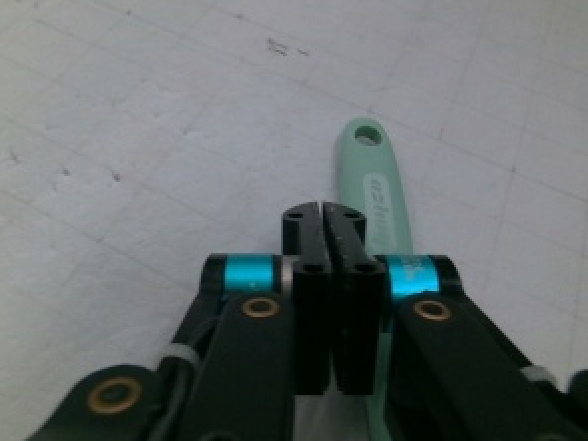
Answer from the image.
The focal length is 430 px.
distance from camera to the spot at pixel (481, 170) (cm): 14
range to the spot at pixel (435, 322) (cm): 7
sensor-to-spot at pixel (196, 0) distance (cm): 16
